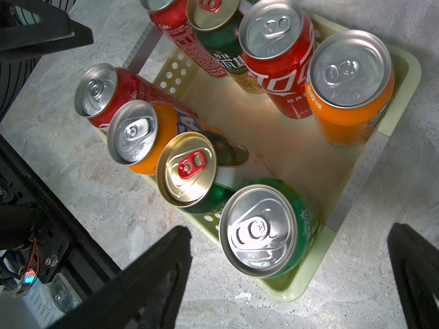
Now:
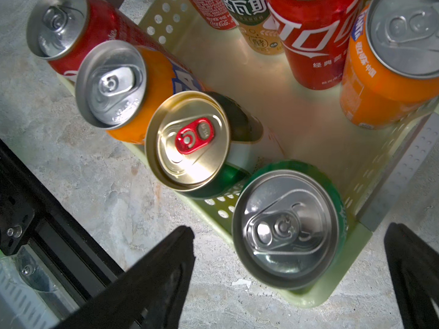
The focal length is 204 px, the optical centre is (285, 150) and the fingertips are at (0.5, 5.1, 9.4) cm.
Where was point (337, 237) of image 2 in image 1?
[297, 234]
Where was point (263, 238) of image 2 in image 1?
[242, 239]
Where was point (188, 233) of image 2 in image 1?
[184, 234]
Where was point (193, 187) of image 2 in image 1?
[190, 203]
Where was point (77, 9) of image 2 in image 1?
[110, 79]
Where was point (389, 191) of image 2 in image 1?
[346, 197]
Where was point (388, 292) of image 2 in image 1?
[375, 297]
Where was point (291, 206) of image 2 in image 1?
[262, 212]
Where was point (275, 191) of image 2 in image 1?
[250, 201]
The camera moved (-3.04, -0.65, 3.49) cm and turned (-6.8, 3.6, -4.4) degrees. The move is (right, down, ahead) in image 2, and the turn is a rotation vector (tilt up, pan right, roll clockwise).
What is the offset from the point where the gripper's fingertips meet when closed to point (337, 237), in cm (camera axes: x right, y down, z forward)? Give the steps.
Same point in image 1: (297, 234)
Lens distortion: small
With the camera's turn undone = (297, 234) rotated by (6.8, -3.6, 4.4) degrees = (279, 207)
Parallax in x = 279 - 337 = -58 px
Pixels from centre = 279 - 285 = -6 px
Depth = (focal length * move right - pixels from centre * move ahead) / parallax = (204 * (-3.04) - (-6) * 3.49) / (-58) = (-620.16 - (-20.94)) / (-58) = -599.22 / (-58) = 10.3 cm
Right of the camera: about 2.6 cm
Down from the camera: about 4.1 cm
From the fingertips = (right, down, depth) - fingertips = (2.6, 4.1, 10.3) - (0.5, 5.1, 9.4) = (2.1, -1.0, 0.9) cm
Between the fingers? maybe
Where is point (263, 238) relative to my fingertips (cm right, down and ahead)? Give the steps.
Same point in image 1: (242, 239)
Lens distortion: small
With the camera's turn undone = (242, 239) rotated by (6.8, -3.6, 4.4) degrees = (225, 209)
Parallax in x = 225 - 263 = -38 px
Pixels from centre = 225 - 285 = -60 px
Depth = (focal length * move right - pixels from centre * move ahead) / parallax = (204 * (-3.04) - (-60) * 3.49) / (-38) = (-620.16 - (-209.4)) / (-38) = -410.76 / (-38) = 10.8 cm
Right of the camera: about -1.2 cm
Down from the camera: about 4.4 cm
From the fingertips = (right, down, depth) - fingertips = (-1.2, 4.4, 10.8) - (0.5, 5.1, 9.4) = (-1.7, -0.7, 1.4) cm
Between the fingers? no
